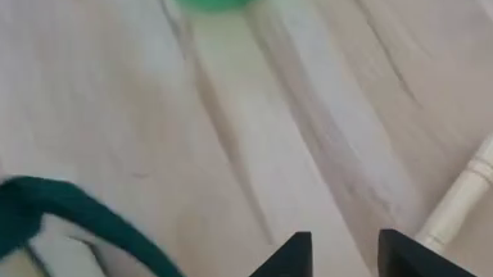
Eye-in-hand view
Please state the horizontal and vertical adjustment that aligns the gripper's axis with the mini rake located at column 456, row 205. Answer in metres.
right by 0.073 metres, then down by 0.040 metres
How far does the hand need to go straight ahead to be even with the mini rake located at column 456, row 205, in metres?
roughly 0.112 metres
